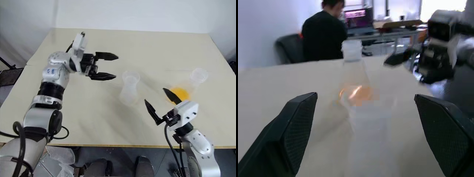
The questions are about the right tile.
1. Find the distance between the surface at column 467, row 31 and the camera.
Approximately 22cm.
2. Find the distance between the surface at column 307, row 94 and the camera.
Approximately 9cm.
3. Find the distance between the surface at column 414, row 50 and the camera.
Approximately 29cm.
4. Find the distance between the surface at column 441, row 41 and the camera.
Approximately 25cm.
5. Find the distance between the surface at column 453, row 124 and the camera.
Approximately 6cm.
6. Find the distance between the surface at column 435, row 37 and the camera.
Approximately 26cm.
